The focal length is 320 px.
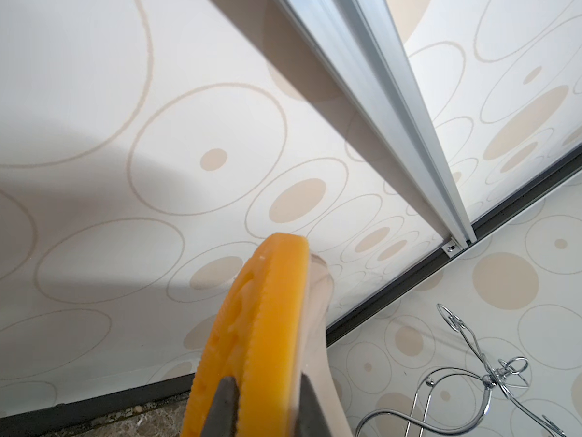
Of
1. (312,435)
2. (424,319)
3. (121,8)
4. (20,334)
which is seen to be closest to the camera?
(312,435)

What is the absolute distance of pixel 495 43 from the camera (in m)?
0.26

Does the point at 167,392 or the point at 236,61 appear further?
the point at 167,392

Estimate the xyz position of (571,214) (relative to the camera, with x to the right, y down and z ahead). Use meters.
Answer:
(0.520, -0.009, 0.662)

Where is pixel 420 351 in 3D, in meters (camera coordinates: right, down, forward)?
(0.275, 0.268, 0.743)

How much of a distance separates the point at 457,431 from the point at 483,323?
0.670ft

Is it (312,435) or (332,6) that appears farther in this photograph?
(332,6)

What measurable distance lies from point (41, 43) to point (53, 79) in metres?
0.01

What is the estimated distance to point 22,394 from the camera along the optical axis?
0.30 m

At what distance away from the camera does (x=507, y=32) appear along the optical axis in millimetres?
255

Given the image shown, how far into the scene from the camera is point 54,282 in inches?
8.43

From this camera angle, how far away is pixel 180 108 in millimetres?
164

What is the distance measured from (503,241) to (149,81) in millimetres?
753

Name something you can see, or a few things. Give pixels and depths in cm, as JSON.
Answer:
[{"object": "orange sole", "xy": [266, 311], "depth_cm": 8.6}]

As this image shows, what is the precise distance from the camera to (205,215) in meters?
0.25

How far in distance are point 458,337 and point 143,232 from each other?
69.9 centimetres

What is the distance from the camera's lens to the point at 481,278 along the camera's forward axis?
71.3 cm

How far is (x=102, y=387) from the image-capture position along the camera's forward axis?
1.243 ft
